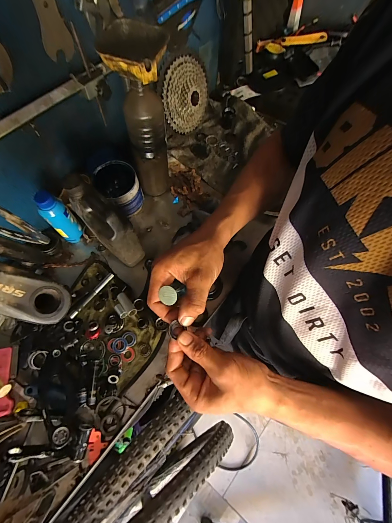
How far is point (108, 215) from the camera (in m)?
0.46
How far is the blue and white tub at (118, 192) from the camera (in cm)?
58.7
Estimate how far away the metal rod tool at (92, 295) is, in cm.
52.6
